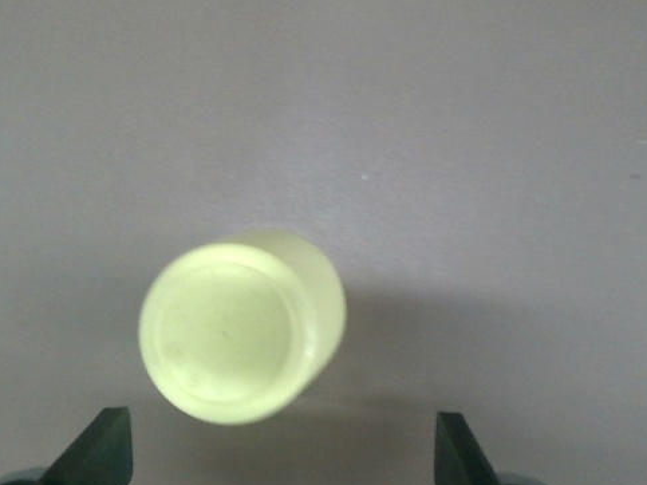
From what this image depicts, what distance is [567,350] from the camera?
23.9 cm

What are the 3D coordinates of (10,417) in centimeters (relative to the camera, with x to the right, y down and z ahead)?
(-14.8, 8.3, 24.3)

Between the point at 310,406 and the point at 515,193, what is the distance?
0.14 meters

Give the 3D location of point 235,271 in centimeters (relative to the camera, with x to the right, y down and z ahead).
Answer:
(-2.6, 0.9, 15.5)

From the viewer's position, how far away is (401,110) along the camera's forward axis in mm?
246

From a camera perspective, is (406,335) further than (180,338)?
Yes

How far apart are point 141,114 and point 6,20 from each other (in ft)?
0.28

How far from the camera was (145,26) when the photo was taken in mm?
250

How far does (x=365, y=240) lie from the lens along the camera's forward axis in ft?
0.80

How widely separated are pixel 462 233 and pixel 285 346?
12.1cm

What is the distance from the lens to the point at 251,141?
0.25 meters

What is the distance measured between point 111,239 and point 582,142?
0.747 feet

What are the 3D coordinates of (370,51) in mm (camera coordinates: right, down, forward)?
(23, -92, 247)

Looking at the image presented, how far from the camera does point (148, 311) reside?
0.16m

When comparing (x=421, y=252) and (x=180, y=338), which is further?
(x=421, y=252)

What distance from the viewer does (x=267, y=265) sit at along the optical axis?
156mm

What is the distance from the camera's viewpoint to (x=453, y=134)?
0.24 meters

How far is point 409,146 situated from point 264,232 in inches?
3.12

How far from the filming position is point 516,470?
238 millimetres

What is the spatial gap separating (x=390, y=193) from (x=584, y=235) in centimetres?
9.3
